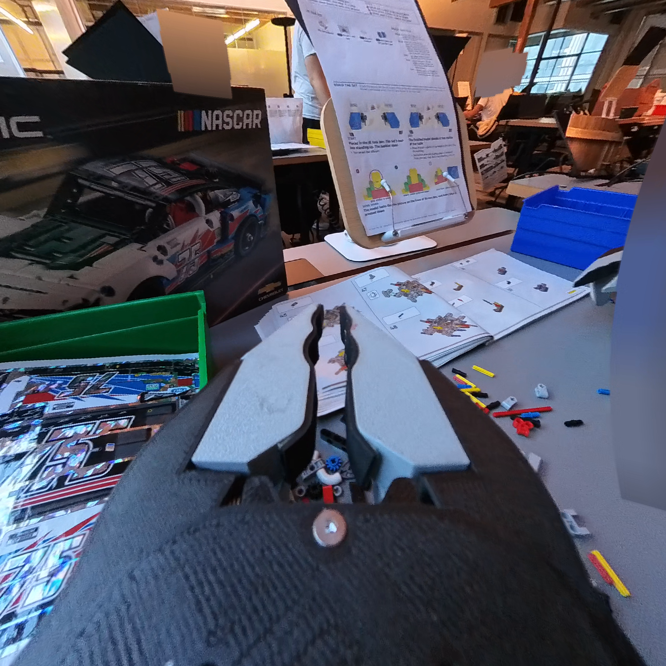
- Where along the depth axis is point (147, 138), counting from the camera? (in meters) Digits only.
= 0.264
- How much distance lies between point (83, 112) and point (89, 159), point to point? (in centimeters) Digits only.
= 3.4
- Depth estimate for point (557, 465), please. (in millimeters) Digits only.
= 245
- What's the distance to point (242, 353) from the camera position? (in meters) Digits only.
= 0.358
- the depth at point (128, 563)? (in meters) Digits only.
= 0.049
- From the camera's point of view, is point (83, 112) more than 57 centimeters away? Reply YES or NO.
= NO
